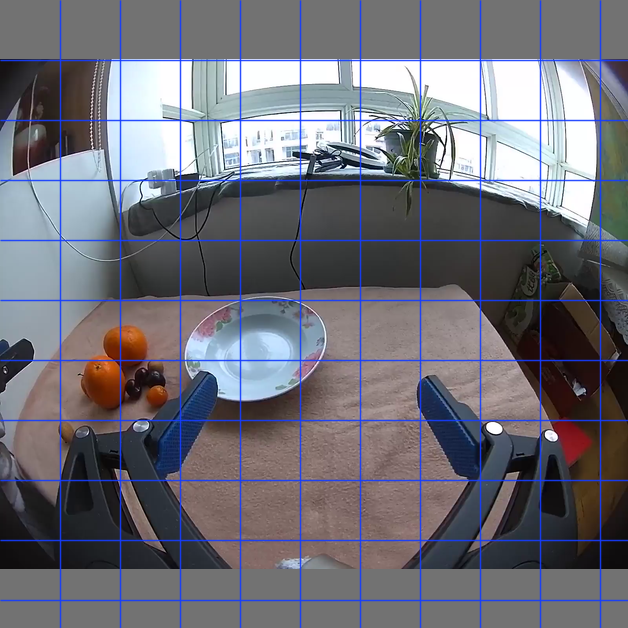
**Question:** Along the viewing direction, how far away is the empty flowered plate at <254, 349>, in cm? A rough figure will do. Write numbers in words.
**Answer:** thirty-one centimetres

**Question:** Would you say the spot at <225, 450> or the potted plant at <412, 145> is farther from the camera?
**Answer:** the potted plant at <412, 145>

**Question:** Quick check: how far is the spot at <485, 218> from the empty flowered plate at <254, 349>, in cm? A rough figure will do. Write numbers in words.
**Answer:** sixty-one centimetres

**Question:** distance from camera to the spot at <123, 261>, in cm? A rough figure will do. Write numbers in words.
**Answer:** fifty-two centimetres

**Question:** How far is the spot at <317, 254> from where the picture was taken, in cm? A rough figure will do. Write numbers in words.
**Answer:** fifty-three centimetres

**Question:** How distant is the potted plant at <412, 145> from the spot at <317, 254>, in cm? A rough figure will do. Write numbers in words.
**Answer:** thirty-one centimetres

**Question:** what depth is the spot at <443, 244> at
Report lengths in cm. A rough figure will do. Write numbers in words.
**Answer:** fifty-two centimetres

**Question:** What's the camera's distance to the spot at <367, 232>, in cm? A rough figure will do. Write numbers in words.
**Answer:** fifty-one centimetres

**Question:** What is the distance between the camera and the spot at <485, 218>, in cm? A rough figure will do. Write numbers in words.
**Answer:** forty-eight centimetres

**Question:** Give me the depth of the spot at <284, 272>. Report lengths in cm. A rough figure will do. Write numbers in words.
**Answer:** fifty-six centimetres

